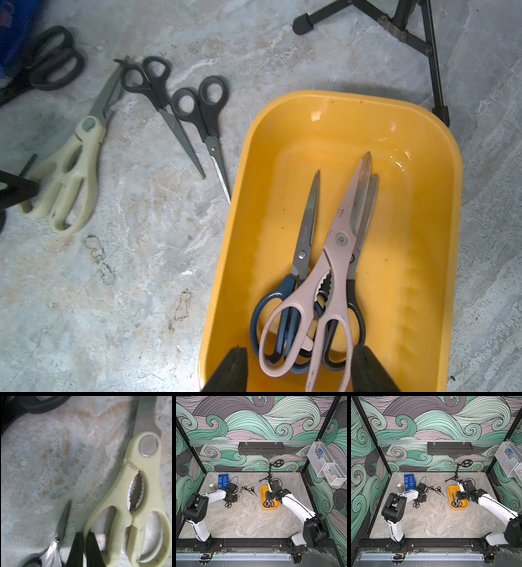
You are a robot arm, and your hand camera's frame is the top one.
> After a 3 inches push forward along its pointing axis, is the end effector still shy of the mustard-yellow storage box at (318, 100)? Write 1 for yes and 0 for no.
1
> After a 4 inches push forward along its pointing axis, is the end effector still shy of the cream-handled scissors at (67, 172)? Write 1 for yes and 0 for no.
1
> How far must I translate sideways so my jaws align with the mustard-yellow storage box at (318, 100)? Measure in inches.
right by 0.7
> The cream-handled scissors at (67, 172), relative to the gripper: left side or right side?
left
